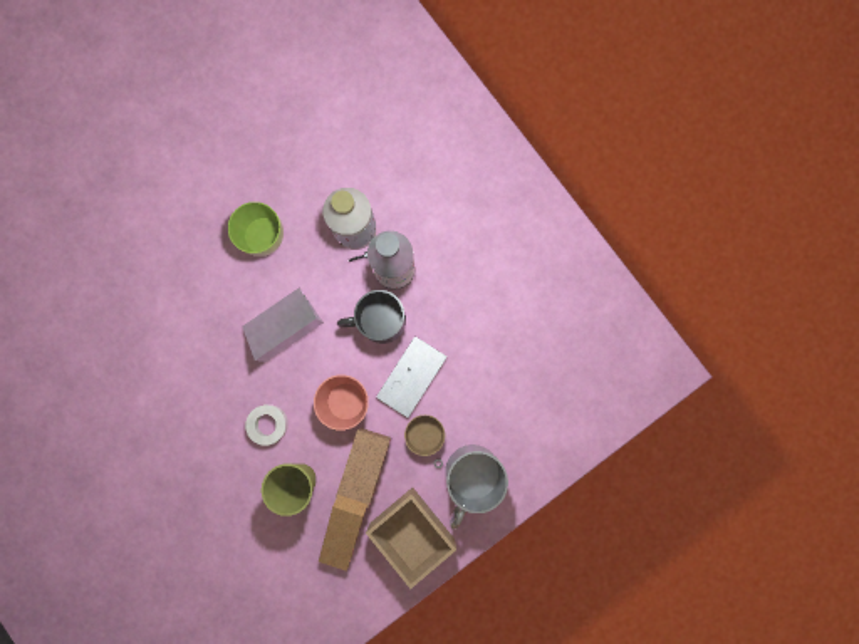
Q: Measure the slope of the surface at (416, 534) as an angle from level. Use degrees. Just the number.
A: 0
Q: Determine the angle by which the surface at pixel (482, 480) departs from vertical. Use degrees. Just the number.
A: 90
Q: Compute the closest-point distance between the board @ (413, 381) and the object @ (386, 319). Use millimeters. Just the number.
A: 20
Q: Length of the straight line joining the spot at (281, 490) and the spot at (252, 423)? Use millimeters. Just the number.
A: 108
